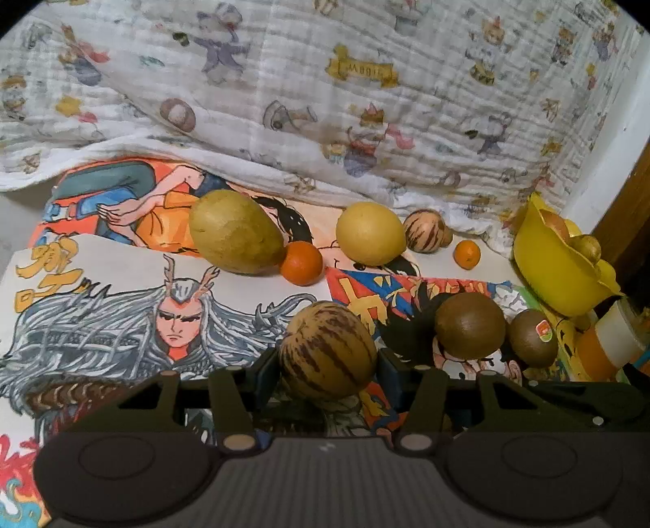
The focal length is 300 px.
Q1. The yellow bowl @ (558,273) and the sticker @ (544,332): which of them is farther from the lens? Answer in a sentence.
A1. The yellow bowl is the more distant one.

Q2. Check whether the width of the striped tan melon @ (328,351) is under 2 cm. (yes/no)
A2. no

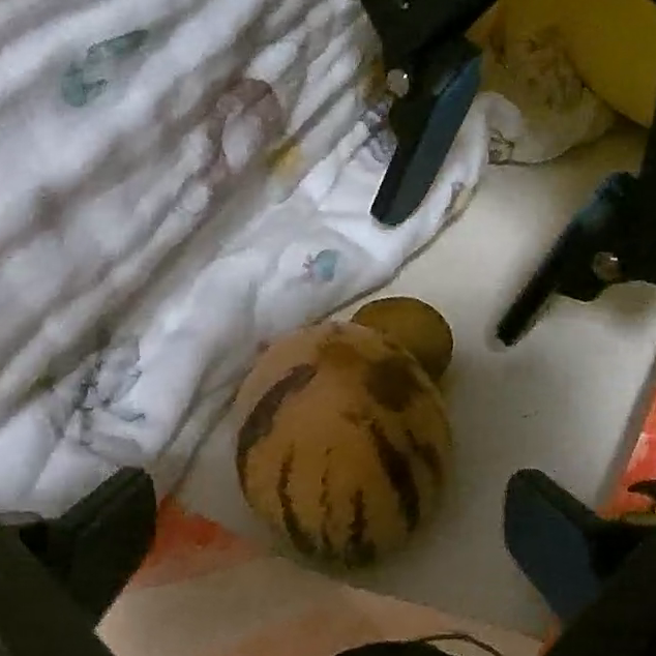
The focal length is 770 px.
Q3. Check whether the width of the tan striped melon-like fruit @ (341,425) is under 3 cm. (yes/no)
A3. no

